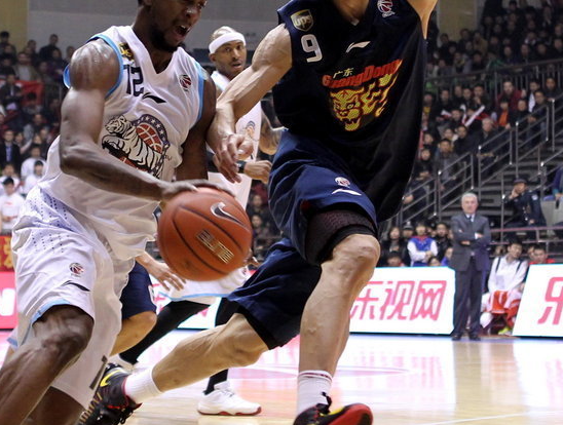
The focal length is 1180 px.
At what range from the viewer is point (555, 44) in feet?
89.2

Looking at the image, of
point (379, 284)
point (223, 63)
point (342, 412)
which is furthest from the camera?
point (379, 284)

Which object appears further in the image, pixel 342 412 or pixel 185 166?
pixel 185 166

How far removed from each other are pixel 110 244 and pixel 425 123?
20.6m

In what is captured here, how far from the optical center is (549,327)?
16961mm

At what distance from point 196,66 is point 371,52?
28.2 inches

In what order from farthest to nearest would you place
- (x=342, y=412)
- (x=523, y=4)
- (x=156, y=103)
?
(x=523, y=4), (x=156, y=103), (x=342, y=412)

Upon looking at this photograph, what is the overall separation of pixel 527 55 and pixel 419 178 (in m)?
5.53

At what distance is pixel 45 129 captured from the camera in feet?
80.9

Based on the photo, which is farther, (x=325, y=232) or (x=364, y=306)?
(x=364, y=306)

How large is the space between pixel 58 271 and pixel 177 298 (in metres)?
3.56

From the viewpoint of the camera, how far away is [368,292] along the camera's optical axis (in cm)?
1861

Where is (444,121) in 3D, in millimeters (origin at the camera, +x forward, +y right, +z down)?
(24860, 3431, -1917)

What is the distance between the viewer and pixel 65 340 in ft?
13.1

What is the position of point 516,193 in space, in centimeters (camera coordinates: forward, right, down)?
(2045, 406, -33)

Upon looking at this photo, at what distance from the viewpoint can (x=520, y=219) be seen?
20372 mm

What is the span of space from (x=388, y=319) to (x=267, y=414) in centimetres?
1087

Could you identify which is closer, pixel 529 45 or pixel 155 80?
pixel 155 80

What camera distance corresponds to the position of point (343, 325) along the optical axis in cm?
430

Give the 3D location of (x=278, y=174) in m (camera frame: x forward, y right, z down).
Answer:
(4.76, -0.01, -0.16)

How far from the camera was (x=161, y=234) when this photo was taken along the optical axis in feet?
13.4

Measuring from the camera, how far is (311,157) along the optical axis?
4.74m

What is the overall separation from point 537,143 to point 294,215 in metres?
19.8
